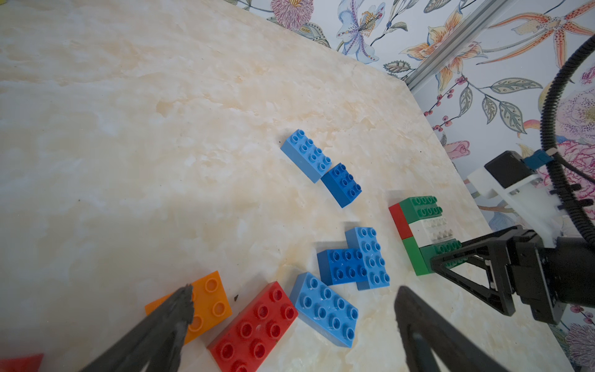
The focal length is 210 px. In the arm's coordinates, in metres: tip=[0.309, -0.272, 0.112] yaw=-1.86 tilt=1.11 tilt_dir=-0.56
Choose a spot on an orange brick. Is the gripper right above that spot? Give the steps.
Orange brick: at (209, 302)
Where the gripper would land: (241, 310)
Error right in the picture ≈ -0.024 m
Error up in the picture ≈ 0.003 m
Picture right, in the arm's axes = (cos(yaw), sin(yaw)) = (cos(-1.86), sin(-1.86)) = (-0.285, -0.958)
Picture up, in the arm's axes = (-sin(yaw), cos(yaw)) = (0.958, -0.285)
Move = error right × picture right + error up × picture up = -0.024 × (-0.285, -0.958) + 0.003 × (0.958, -0.285) = (0.010, 0.022) m
New position = tip + move = (0.309, -0.272) + (0.010, 0.022) = (0.319, -0.250) m
Distance to move = √(0.010² + 0.022²) = 0.024 m
Lined up (within 0.02 m)? 0.024 ≥ 0.02, so no
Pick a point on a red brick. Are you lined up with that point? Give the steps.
Red brick: at (254, 325)
Where the gripper would land: (241, 310)
Error right in the picture ≈ 0.010 m
Error up in the picture ≈ -0.009 m
Picture right, in the arm's axes = (cos(yaw), sin(yaw)) = (cos(-1.86), sin(-1.86)) = (-0.285, -0.958)
Picture up, in the arm's axes = (-sin(yaw), cos(yaw)) = (0.958, -0.285)
Move = error right × picture right + error up × picture up = 0.010 × (-0.285, -0.958) + (-0.009) × (0.958, -0.285) = (-0.011, -0.007) m
New position = tip + move = (0.309, -0.272) + (-0.011, -0.007) = (0.298, -0.279) m
Distance to move = √((-0.011)² + (-0.007)²) = 0.013 m
Lined up (within 0.02 m)? 0.013 < 0.02, so yes
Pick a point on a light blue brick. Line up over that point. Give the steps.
Light blue brick: at (323, 311)
Where the gripper would land: (241, 310)
Error right in the picture ≈ 0.071 m
Error up in the picture ≈ 0.001 m
Picture right, in the arm's axes = (cos(yaw), sin(yaw)) = (cos(-1.86), sin(-1.86)) = (-0.285, -0.958)
Picture up, in the arm's axes = (-sin(yaw), cos(yaw)) = (0.958, -0.285)
Move = error right × picture right + error up × picture up = 0.071 × (-0.285, -0.958) + 0.001 × (0.958, -0.285) = (-0.019, -0.068) m
New position = tip + move = (0.309, -0.272) + (-0.019, -0.068) = (0.290, -0.340) m
Distance to move = √((-0.019)² + (-0.068)²) = 0.071 m
Lined up to begin with (within 0.02 m)? 0.071 ≥ 0.02, so no
